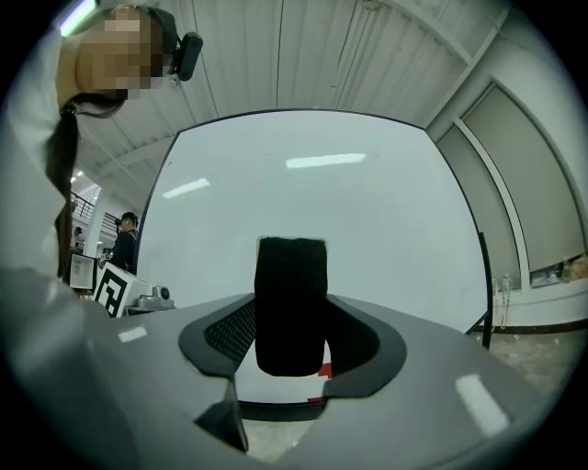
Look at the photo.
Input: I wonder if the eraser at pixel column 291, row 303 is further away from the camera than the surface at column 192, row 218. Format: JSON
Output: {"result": false}
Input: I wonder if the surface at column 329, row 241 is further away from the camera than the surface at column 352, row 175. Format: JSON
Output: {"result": false}
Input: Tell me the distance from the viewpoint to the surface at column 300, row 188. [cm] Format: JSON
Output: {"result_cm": 31.4}
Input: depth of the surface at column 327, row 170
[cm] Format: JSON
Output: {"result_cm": 32.9}
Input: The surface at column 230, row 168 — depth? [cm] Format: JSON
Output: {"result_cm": 32.9}
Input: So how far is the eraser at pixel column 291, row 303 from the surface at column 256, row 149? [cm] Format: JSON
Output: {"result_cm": 39.7}
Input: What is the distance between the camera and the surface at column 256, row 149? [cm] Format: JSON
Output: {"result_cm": 34.7}
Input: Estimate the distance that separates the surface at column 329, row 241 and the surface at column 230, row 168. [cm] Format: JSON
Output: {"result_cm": 31.1}
